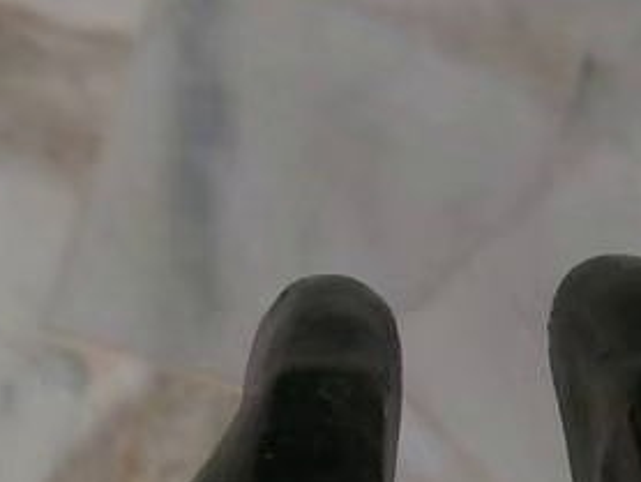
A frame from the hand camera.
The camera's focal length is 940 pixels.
Could you estimate how far the point at x=187, y=330 is from the camera?
A. 36.9cm
B. 70.9cm
B.
Give me the depth of the point at x=8, y=280.
A. 111.9cm
B. 74.4cm
B.
is the camera less than 160cm away from the point at x=540, y=100
A. Yes
B. No
A.
the depth at the point at x=381, y=10?
A. 74.9cm
B. 359.6cm
C. 164.1cm
D. 787.9cm
A.
